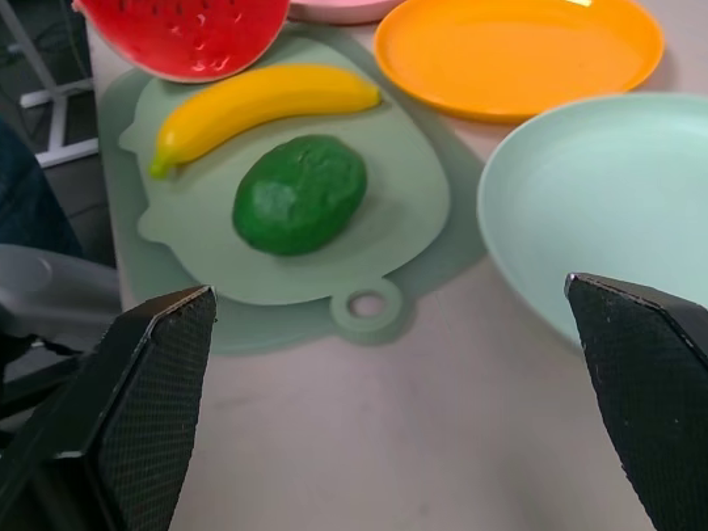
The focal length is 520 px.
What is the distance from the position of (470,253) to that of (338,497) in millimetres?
135

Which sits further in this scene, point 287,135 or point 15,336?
point 15,336

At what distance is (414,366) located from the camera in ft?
0.76

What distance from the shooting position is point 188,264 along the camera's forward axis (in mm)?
283

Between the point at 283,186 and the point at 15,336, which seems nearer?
the point at 283,186

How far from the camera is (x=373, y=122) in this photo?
346 millimetres

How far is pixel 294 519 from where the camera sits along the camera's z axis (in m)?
0.19

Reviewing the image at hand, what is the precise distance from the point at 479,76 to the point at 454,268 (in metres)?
0.18

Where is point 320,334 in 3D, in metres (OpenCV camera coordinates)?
(-0.016, 0.033, 0.246)

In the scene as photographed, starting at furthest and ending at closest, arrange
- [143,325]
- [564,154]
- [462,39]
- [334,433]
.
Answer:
[462,39]
[564,154]
[334,433]
[143,325]

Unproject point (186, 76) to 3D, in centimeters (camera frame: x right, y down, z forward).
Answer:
(-12.4, -14.1, 38.3)

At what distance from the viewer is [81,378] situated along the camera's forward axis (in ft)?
0.21

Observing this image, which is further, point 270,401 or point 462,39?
point 462,39

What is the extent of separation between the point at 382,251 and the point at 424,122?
115mm

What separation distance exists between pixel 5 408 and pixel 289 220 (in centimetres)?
34.2

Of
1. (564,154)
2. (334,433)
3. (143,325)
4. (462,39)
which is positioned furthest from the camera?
(462,39)

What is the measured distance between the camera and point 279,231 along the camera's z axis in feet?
0.80

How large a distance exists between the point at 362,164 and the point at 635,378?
19.5 cm

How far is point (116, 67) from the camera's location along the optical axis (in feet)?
1.45

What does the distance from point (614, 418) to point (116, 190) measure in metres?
0.32

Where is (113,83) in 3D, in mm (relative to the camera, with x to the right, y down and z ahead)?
(-197, -149, 419)

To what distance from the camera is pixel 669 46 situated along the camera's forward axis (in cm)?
37.9

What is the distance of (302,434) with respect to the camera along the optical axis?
21.6cm
